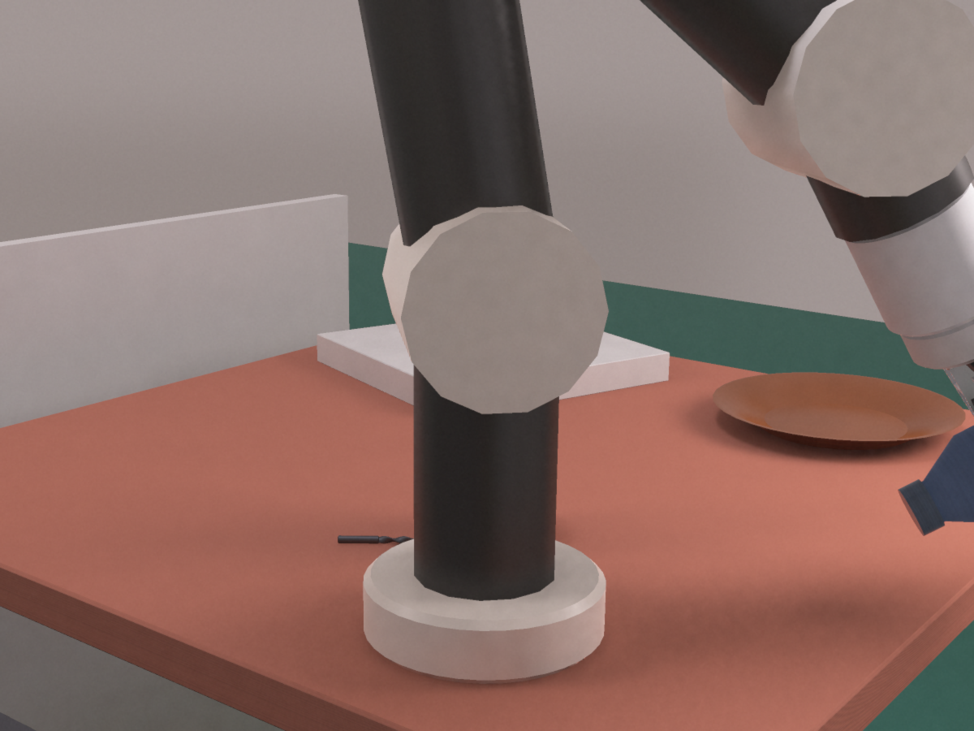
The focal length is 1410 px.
camera-to-plate near (838, 409) minus camera-to-spot at (519, 650)? 19.0 inches
Depth reading at the spot at (365, 690)? 27.8 inches
What's the depth to the spot at (402, 517)? 37.1 inches
